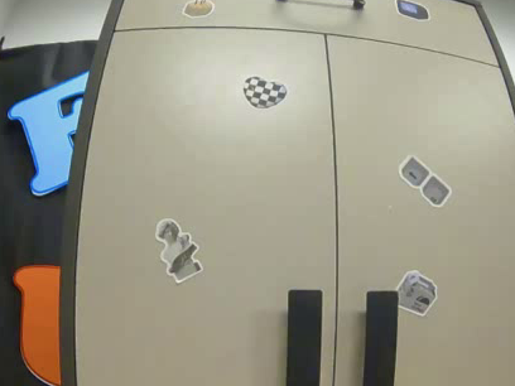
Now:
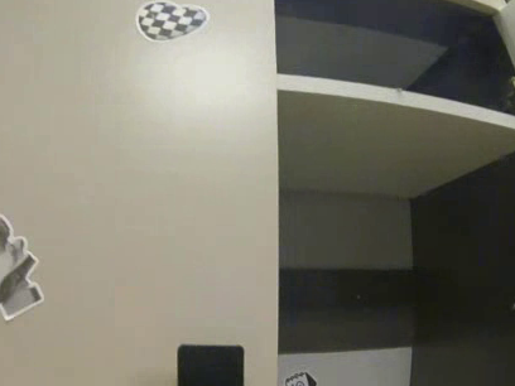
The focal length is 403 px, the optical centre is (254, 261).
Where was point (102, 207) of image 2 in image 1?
[237, 217]
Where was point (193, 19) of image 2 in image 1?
[279, 92]
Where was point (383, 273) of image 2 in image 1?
hidden
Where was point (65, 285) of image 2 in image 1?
[216, 262]
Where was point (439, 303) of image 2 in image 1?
hidden
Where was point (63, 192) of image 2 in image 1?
[212, 208]
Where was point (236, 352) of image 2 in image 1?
[319, 295]
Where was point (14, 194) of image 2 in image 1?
[179, 208]
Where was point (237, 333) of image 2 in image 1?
[315, 289]
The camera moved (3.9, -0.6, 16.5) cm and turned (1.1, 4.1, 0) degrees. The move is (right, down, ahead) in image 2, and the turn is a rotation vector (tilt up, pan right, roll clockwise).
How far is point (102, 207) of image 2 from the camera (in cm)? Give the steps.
In image 1: (237, 217)
Lens distortion: too large to triangulate
Depth by eye ≈ 20.2 cm
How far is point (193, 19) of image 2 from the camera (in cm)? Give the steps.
In image 1: (279, 92)
Lens distortion: too large to triangulate
Depth by eye ≈ 22.3 cm
